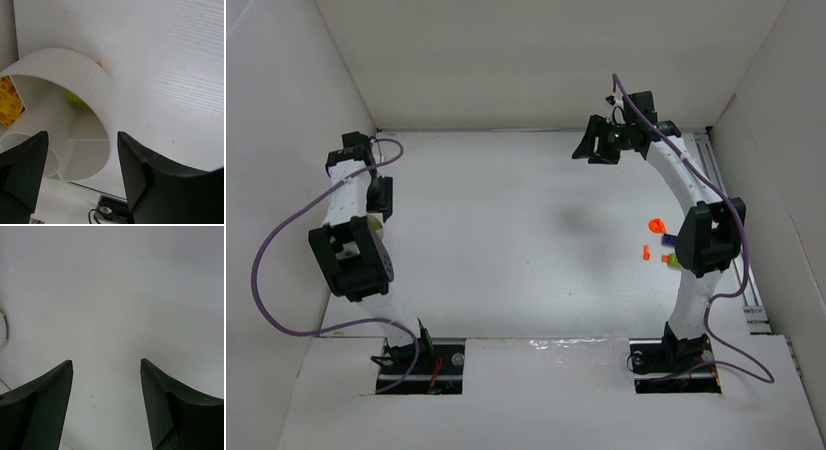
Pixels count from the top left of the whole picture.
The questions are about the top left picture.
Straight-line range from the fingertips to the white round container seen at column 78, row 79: 5.2 cm.
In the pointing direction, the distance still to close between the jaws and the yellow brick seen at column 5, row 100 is 5.0 cm.
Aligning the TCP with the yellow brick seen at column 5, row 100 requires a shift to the left.
